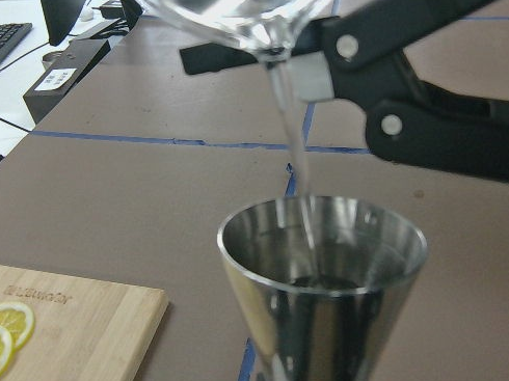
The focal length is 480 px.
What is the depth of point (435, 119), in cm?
11.1
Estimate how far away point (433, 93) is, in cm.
11.7
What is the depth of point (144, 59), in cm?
86.1
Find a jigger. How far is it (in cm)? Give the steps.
Position in the image: (320, 327)
Opposite edges: (234, 291), (408, 291)
Apparent size = 408 − 234 = 174 px
Real size ≈ 6.5 cm
Depth = focal length × real size ÷ apparent size = 480 × 6.5 ÷ 174 = 17.9 cm
